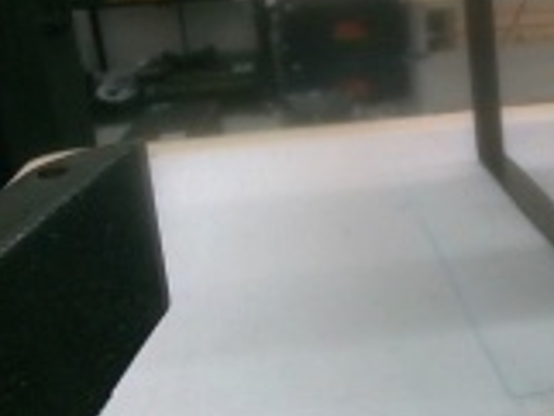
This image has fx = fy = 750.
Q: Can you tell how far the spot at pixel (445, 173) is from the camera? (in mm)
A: About 368 mm.
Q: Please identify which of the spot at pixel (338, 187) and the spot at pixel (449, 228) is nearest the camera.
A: The spot at pixel (449, 228).
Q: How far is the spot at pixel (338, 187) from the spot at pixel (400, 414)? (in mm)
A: About 171 mm.
